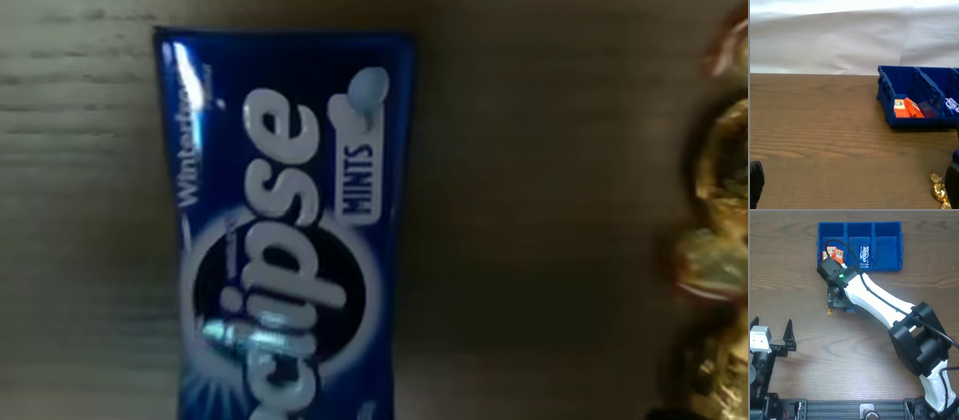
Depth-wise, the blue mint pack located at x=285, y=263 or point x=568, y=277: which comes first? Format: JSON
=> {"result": "blue mint pack located at x=285, y=263"}
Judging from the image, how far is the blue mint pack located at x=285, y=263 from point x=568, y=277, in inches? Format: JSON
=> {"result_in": 2.4}
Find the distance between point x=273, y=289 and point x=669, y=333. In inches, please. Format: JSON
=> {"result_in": 3.3}
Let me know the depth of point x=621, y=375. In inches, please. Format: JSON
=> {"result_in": 5.6}
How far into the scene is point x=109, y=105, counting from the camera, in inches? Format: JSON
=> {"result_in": 4.6}
